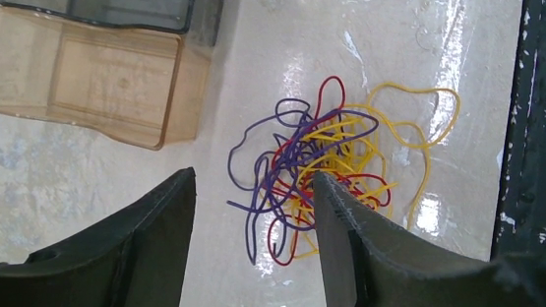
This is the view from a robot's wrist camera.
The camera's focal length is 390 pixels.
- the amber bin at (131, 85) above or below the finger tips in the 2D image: above
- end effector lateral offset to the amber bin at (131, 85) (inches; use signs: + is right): -5
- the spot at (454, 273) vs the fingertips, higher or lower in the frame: lower
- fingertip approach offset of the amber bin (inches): 6
